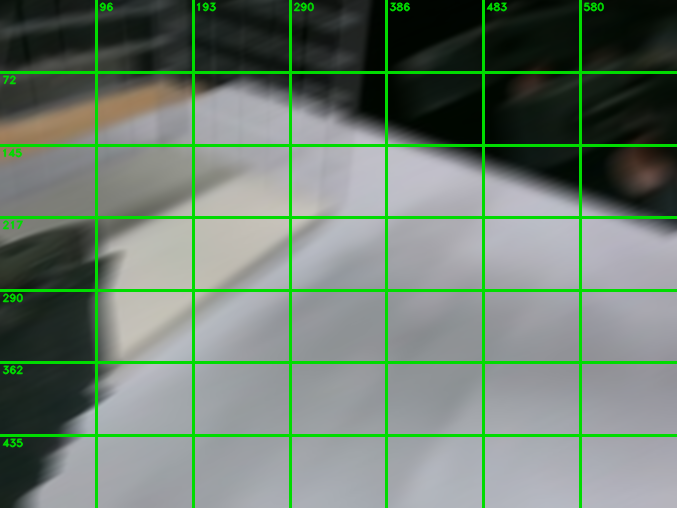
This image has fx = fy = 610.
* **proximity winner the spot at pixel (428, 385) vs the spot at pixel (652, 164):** The spot at pixel (652, 164).
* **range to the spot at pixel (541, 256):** 17in.
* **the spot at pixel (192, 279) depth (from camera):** 14in.
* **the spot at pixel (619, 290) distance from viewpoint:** 16in.
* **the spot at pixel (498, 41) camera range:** 10in.
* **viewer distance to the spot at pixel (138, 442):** 11in.
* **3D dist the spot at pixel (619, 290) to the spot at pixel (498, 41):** 9in.
